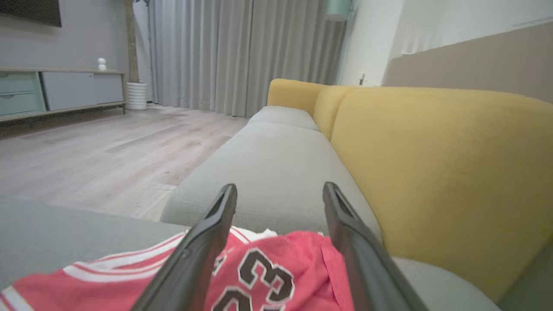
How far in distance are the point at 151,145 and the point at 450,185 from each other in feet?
6.297

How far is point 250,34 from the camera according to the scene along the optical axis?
121.52 inches

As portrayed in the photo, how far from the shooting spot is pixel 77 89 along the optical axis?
191.5cm

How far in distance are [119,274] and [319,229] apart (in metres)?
0.389

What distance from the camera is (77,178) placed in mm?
1143

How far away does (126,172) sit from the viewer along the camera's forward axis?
1283 millimetres

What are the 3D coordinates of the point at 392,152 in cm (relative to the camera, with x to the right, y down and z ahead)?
(33.0, -5.7, 60.1)

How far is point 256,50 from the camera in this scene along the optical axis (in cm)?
316.4

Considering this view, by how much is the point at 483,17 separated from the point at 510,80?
749 millimetres

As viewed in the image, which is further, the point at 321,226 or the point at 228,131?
the point at 228,131

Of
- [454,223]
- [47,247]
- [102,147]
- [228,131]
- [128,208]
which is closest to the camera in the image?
[47,247]

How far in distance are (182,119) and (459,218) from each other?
2959mm

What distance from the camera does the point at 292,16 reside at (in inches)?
116.78

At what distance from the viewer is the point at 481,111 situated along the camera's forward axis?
0.387 metres

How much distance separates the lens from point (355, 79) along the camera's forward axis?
219.2 centimetres

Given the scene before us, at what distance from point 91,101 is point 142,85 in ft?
2.687

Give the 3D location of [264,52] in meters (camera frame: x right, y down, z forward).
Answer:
(-0.188, -1.793, 3.168)

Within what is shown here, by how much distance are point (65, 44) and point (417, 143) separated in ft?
10.340

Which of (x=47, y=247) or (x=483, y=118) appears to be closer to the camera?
(x=47, y=247)

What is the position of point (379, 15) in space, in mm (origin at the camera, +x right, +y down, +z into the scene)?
(867, -1323, 1744)

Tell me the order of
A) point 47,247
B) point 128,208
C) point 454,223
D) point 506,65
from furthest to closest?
point 128,208 → point 506,65 → point 454,223 → point 47,247

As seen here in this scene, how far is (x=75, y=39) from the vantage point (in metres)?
2.123

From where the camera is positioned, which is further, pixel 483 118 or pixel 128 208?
pixel 128 208
